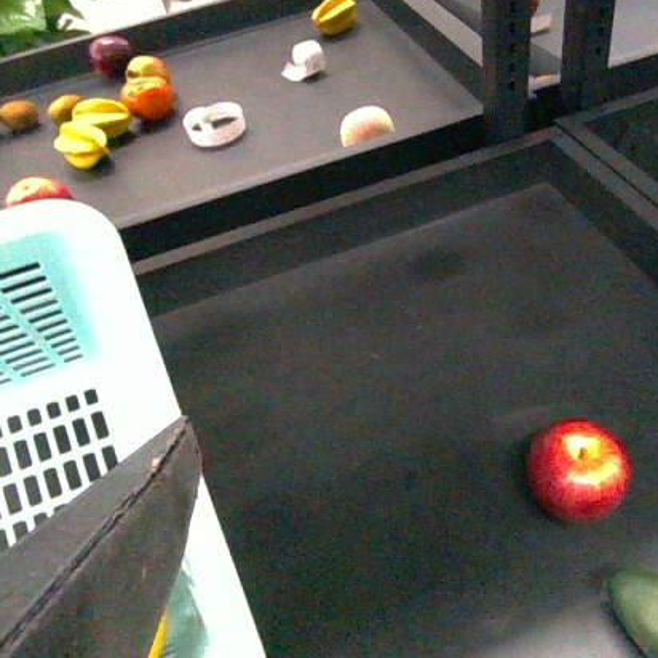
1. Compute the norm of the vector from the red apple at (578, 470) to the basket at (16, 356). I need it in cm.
It comes to 40.9 centimeters.
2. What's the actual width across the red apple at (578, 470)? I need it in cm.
Around 8.2 centimeters, I'd say.
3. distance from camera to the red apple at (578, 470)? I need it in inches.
Close to 19.5 inches.
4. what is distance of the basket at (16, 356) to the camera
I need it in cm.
The basket at (16, 356) sits about 40.2 centimeters away.
